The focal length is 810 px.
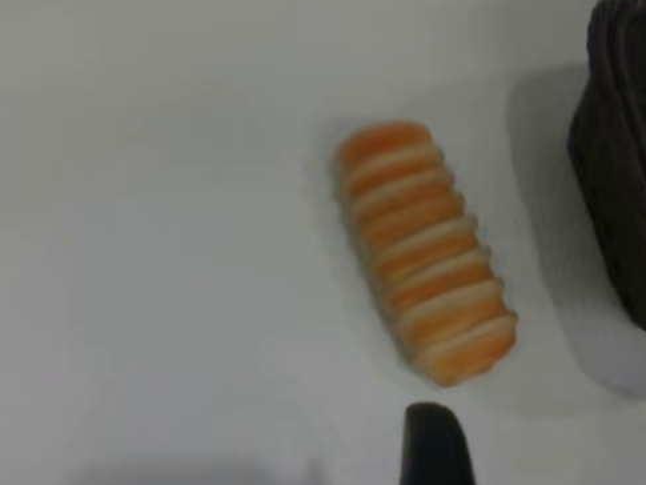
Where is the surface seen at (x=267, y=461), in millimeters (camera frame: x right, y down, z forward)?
(-29, 115, 422)

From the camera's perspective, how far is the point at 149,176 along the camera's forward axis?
0.463 m

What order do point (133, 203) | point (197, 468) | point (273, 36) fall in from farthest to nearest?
point (273, 36) > point (133, 203) > point (197, 468)

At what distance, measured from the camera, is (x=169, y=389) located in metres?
0.427

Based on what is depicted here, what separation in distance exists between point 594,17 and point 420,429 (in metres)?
0.342

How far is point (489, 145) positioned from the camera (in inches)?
19.57

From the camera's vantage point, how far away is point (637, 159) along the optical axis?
0.385 meters

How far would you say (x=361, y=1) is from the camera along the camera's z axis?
20.36 inches

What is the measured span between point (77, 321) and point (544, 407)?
257mm

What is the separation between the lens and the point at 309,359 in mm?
442

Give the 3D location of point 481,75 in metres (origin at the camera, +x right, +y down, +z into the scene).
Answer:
(0.097, -0.103, 0.512)

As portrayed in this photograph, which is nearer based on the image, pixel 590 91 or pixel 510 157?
pixel 590 91

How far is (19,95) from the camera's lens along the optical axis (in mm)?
469

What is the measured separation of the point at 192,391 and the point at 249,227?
3.85 inches

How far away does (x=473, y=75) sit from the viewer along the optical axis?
51.1cm

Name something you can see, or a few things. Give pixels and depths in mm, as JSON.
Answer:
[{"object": "bread", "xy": [426, 251], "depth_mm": 428}]

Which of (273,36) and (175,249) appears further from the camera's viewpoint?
(273,36)
